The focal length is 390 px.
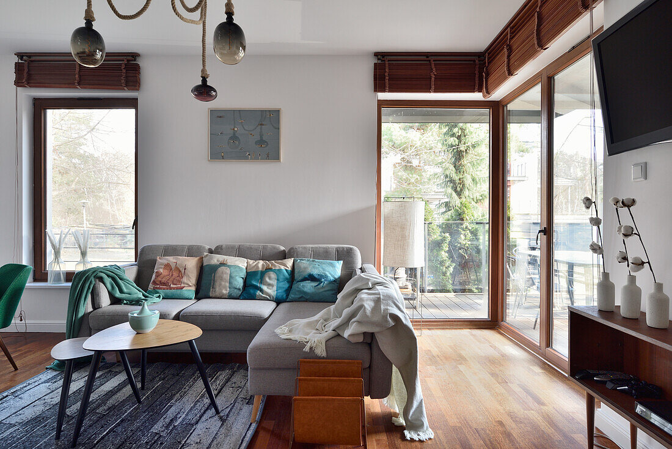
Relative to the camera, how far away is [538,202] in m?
3.22

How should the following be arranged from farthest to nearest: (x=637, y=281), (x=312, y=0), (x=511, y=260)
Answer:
(x=511, y=260) > (x=312, y=0) > (x=637, y=281)

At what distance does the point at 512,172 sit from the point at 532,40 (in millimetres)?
1231

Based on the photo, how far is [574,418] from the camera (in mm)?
2203

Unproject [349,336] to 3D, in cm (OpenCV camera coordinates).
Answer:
(7, 61, 211)

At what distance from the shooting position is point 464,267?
158 inches

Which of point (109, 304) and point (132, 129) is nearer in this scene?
point (109, 304)

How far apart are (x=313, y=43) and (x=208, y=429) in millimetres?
3176

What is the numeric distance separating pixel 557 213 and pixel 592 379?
4.71 ft

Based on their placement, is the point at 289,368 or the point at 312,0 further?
the point at 312,0

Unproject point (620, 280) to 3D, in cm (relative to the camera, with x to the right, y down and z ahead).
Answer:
(148, 29, 203)

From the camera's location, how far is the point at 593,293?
2553mm

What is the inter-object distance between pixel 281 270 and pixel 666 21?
276cm

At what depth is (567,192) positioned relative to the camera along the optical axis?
2.84 meters

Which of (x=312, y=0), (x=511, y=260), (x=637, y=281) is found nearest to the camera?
(x=637, y=281)

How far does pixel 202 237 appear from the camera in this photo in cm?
382

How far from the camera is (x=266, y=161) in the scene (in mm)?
3811

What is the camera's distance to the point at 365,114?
3.84 m

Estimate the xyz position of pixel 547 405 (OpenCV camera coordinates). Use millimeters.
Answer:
(1270, 1090, 2346)

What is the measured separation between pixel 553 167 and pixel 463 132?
47.4 inches

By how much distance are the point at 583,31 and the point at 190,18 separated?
286 cm

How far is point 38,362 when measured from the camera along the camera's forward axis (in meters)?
2.96

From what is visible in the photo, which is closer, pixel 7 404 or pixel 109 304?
pixel 7 404
